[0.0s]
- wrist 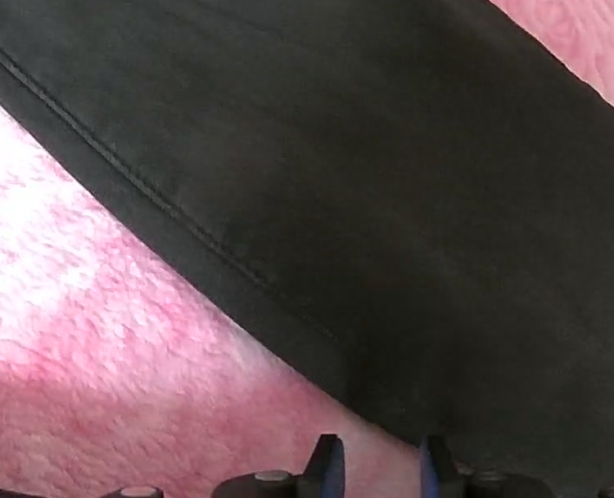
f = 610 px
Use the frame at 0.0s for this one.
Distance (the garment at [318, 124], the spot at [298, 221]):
0.04 m
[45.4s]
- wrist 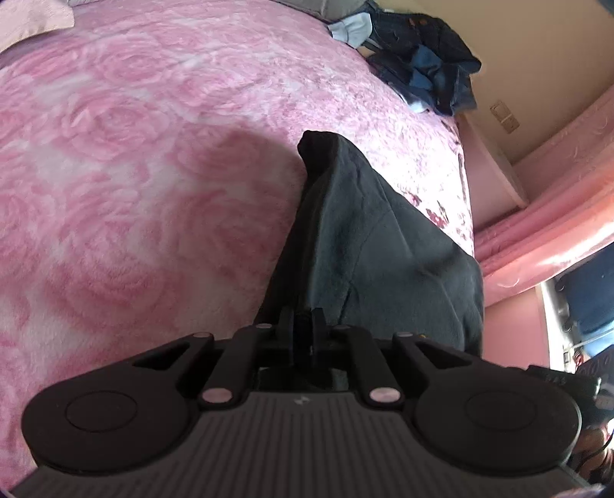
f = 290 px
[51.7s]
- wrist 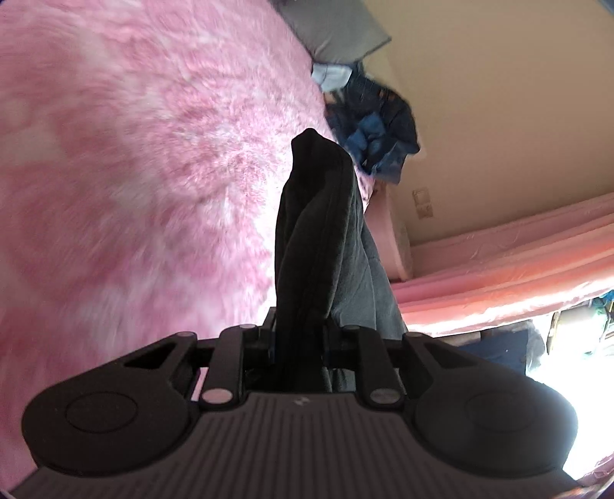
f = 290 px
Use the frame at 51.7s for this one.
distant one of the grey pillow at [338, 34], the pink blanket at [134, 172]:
The grey pillow
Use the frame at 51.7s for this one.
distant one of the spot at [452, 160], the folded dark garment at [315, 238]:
The spot at [452, 160]
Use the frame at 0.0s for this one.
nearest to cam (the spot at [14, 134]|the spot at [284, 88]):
The spot at [14, 134]
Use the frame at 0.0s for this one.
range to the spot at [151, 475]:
0.16 m
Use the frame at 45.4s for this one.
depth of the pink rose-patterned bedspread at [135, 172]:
0.22 m
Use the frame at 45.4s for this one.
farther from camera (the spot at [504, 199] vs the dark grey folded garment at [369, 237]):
The spot at [504, 199]
